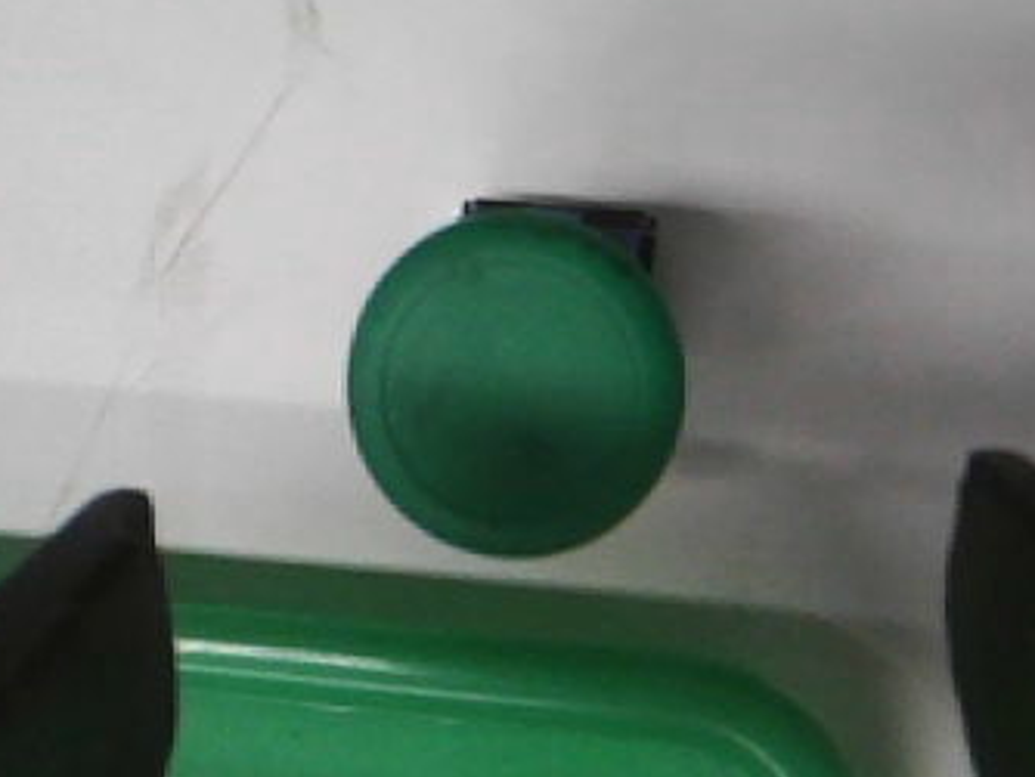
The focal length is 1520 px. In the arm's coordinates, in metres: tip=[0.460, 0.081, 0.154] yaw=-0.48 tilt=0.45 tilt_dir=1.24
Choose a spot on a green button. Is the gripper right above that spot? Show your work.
Green button: at (512, 379)
Spot straight below the gripper: (613, 498)
Offset right in the picture ≈ -0.011 m
Offset up in the picture ≈ 0.013 m
Picture right, in the arm's axes = (cos(yaw), sin(yaw)) = (cos(-0.48), sin(-0.48)) = (0.887, -0.462)
Picture up, in the arm's axes = (-sin(yaw), cos(yaw)) = (0.462, 0.887)
Move = offset right · picture right + offset up · picture up = -0.011 · (0.887, -0.462) + 0.013 · (0.462, 0.887) = (-0.004, 0.017) m
Target = tip + move = (0.460, 0.081) + (-0.004, 0.017) = (0.456, 0.098) m
Distance to move = √((-0.004)² + 0.017²) = 0.017 m
Lined up (within 0.02 m)? 0.017 < 0.02, so yes
